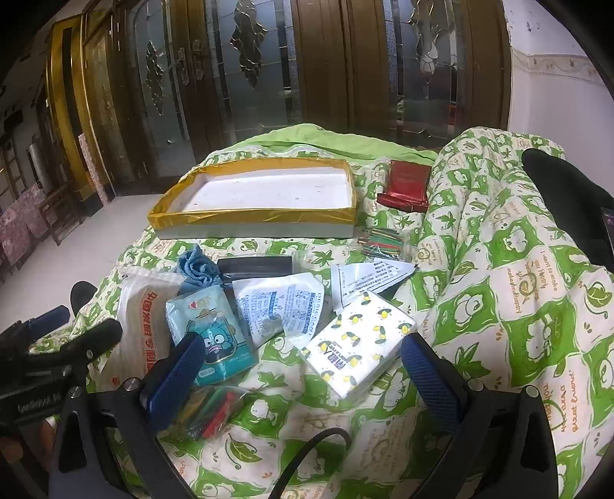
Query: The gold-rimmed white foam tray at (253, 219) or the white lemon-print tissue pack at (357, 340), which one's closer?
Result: white lemon-print tissue pack
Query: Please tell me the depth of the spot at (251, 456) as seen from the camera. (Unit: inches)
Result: 4.6
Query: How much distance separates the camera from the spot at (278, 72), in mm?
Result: 863
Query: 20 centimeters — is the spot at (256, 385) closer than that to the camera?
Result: Yes.
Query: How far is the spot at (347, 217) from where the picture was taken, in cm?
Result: 26.2
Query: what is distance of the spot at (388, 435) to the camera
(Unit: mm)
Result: 102
